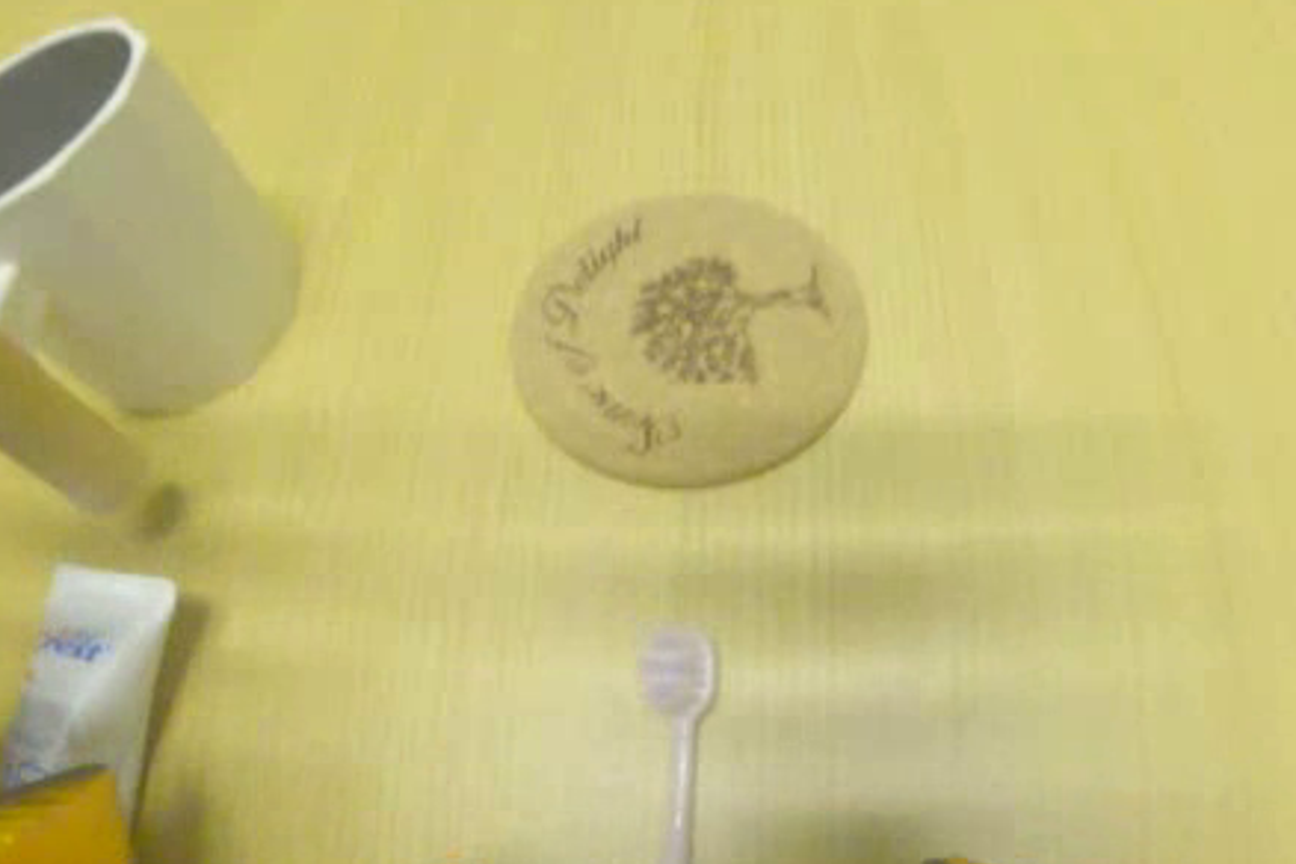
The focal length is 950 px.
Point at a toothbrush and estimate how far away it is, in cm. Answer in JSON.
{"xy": [676, 652], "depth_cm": 20.5}
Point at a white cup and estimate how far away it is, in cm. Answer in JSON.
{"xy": [110, 244], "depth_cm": 17.7}
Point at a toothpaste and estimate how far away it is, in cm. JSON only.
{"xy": [84, 711], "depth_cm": 17.4}
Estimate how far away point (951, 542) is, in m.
0.212
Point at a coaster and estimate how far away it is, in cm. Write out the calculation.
Pixel: (690, 318)
Opposite edges: (513, 340), (865, 340)
Span in the image = 865 - 513 = 352 px
Physical span ≈ 9.0 cm
Distance from the camera = focal length · physical span / span in the image = 950 · 9.0 / 352 = 24.3 cm
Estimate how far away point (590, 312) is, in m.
0.242
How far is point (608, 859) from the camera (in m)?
0.187
